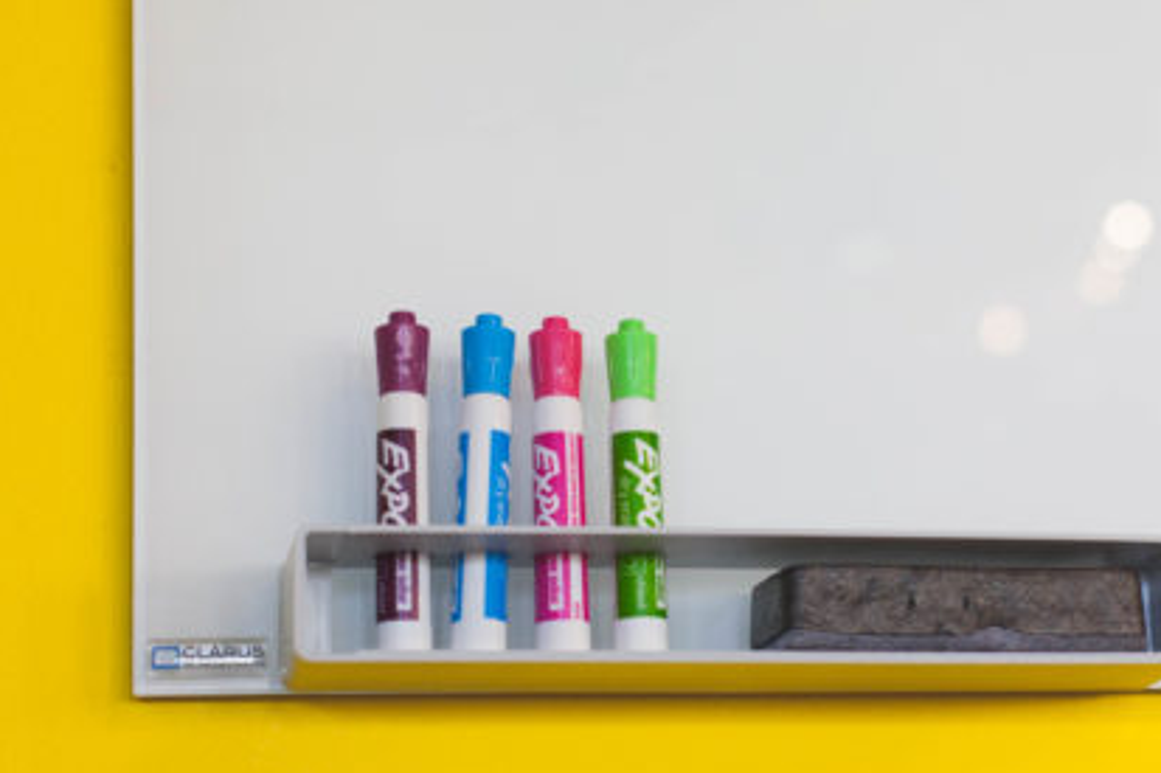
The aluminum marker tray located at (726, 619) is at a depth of 1072 mm.
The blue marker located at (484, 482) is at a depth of 1028 mm.
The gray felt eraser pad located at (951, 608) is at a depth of 1012 mm.
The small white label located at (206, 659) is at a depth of 1031 mm.
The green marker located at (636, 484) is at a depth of 1030 mm.
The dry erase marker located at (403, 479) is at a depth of 1021 mm.
